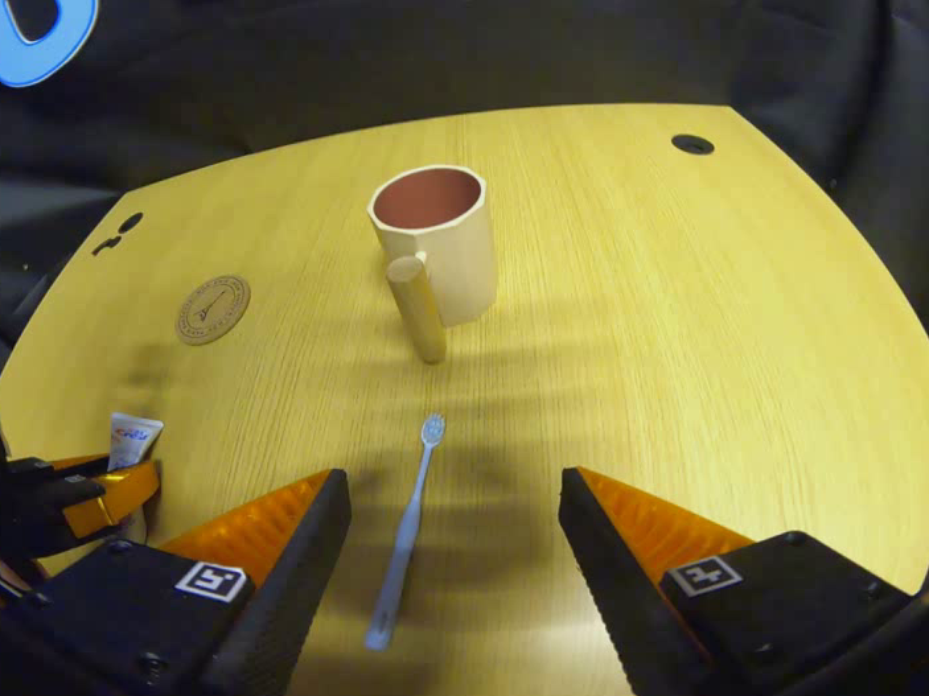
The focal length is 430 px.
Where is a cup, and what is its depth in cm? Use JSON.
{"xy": [430, 214], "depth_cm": 31.2}
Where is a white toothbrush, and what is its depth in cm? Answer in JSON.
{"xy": [401, 561], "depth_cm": 19.6}
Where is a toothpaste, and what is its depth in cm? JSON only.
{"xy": [136, 432], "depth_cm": 27.5}
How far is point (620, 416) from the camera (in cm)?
23.7
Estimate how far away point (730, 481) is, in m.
0.189
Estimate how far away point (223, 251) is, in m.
0.453
